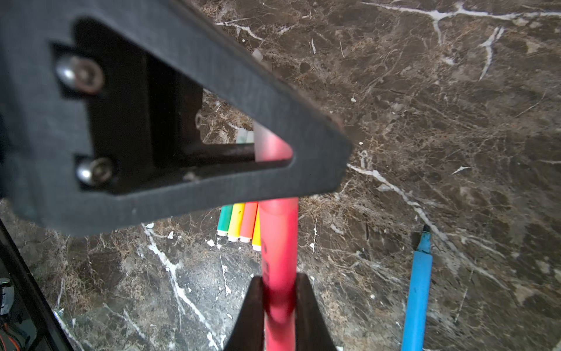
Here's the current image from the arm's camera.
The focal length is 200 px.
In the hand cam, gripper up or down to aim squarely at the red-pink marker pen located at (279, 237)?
up
